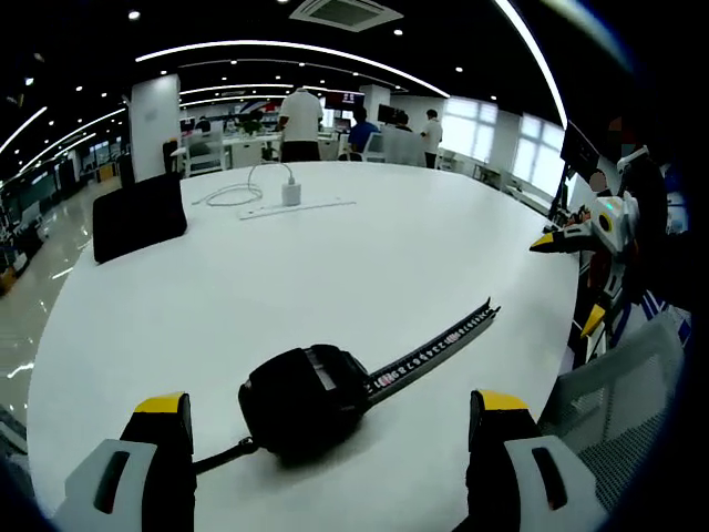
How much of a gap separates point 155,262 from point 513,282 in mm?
654

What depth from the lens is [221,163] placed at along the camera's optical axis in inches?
92.36

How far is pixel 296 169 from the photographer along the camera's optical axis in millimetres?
890

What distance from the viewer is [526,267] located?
432mm

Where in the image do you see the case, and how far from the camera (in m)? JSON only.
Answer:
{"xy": [304, 398], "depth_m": 0.107}

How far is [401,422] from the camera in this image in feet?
0.562

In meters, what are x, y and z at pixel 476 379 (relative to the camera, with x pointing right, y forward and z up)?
(0.143, 0.206, -0.105)

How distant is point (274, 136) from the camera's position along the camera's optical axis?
2766 mm

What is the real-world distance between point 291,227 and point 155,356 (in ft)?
1.073

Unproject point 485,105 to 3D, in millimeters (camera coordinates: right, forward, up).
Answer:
(3396, 3629, 4156)

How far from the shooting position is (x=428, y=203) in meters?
0.677

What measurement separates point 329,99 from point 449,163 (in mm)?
3100

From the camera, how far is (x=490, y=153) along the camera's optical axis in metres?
4.068

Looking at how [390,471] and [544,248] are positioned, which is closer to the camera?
[390,471]

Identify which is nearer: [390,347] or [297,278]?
[390,347]

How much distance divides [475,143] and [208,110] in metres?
6.737

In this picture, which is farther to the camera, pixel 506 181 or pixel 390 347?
pixel 506 181

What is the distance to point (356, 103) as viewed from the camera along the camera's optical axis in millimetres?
3162
